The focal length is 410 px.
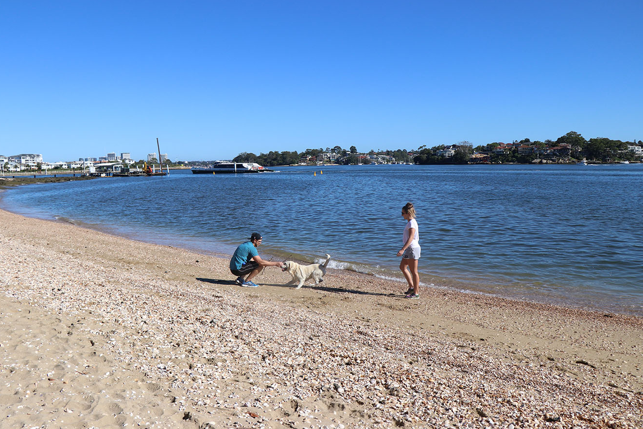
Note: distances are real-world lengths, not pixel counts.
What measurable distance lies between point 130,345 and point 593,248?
1577 centimetres

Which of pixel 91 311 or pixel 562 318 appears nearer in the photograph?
pixel 91 311

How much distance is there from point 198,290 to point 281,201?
92.2 ft

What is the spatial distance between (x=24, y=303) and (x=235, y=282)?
4.44 m

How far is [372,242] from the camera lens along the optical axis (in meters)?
16.5

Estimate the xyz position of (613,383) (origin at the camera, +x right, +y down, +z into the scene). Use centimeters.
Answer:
(367, 212, 519)

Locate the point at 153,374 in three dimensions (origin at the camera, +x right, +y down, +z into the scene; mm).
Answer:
(-1847, 1764, 4560)

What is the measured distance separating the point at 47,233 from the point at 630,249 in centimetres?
2332

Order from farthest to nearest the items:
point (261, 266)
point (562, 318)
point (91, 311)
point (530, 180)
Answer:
point (530, 180) > point (261, 266) > point (562, 318) > point (91, 311)

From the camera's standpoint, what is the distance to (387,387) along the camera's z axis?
4.67 metres

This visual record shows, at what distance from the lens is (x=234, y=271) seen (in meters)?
9.85

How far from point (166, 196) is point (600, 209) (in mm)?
39039

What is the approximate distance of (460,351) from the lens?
603 cm

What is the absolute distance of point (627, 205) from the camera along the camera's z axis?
29.2m

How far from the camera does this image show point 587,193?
40.9 meters

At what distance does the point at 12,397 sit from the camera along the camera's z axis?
3.88 m

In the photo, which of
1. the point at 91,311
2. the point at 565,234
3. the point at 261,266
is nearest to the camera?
the point at 91,311

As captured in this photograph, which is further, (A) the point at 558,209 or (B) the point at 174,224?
(A) the point at 558,209

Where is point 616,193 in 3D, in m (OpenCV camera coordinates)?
(28.39, -1.99, 39.93)

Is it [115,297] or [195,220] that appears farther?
[195,220]

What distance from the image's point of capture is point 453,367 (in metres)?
5.37

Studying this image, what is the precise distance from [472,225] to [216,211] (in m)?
17.0

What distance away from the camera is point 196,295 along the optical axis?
8425 millimetres
